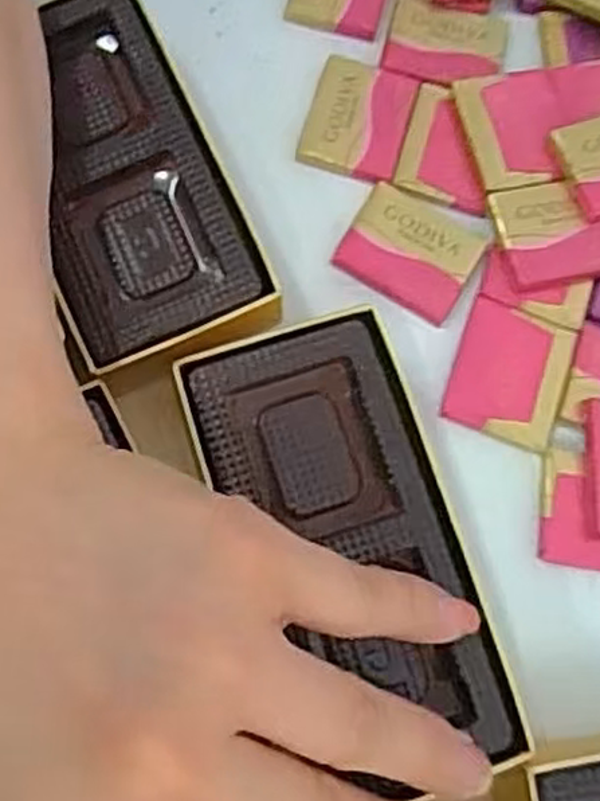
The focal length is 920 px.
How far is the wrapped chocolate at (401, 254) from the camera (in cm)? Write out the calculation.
Opposite edges: (352, 220), (469, 283)
True size ≈ 4.1 cm
Size in pixels = √((469 − 352)² + (283 − 220)²) = 133 px
Depth = focal length × true size ÷ size in pixels = 920 × 4.1 ÷ 133 = 28.4 cm
